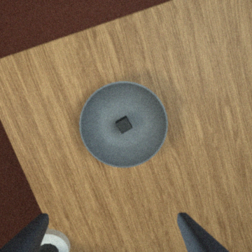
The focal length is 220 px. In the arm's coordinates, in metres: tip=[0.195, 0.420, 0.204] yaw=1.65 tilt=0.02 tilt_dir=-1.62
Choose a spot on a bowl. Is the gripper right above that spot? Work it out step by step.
Bowl: pixel (113, 110)
Going straight down, the gripper lands at: (116, 123)
Offset right in the picture ≈ -0.008 m
Offset up in the picture ≈ 0.022 m
Picture right, in the arm's axes = (cos(yaw), sin(yaw)) = (cos(1.65), sin(1.65)) = (-0.079, 0.997)
Picture up, in the arm's axes = (-sin(yaw), cos(yaw)) = (-0.997, -0.079)
Move = offset right * picture right + offset up * picture up = -0.008 * (-0.079, 0.997) + 0.022 * (-0.997, -0.079) = (-0.021, -0.010) m
New position = tip + move = (0.195, 0.420) + (-0.021, -0.010) = (0.174, 0.410) m
Distance to move = sqrt((-0.021)^2 + (-0.010)^2) = 0.023 m
Lined up (within 0.02 m)? 0.023 >= 0.02, so no
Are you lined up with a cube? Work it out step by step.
Cube: pixel (123, 124)
Going straight down, the gripper lands at: (116, 123)
Offset right in the picture ≈ 0.013 m
Offset up in the picture ≈ -0.003 m
Picture right, in the arm's axes = (cos(yaw), sin(yaw)) = (cos(1.65), sin(1.65)) = (-0.079, 0.997)
Picture up, in the arm's axes = (-sin(yaw), cos(yaw)) = (-0.997, -0.079)
Move = offset right * picture right + offset up * picture up = 0.013 * (-0.079, 0.997) + (-0.003) * (-0.997, -0.079) = (0.002, 0.013) m
New position = tip + move = (0.195, 0.420) + (0.002, 0.013) = (0.197, 0.433) m
Distance to move = sqrt(0.002^2 + 0.013^2) = 0.013 m
Lined up (within 0.02 m)? 0.013 < 0.02, so yes
